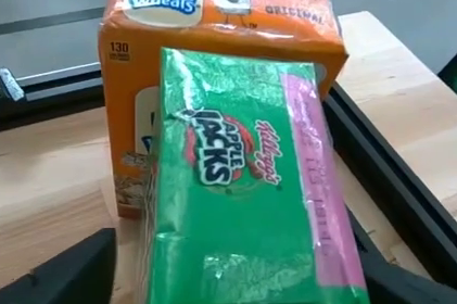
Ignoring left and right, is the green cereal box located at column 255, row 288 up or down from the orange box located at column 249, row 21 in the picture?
down

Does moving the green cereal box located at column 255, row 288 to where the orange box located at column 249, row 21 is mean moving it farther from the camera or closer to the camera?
farther

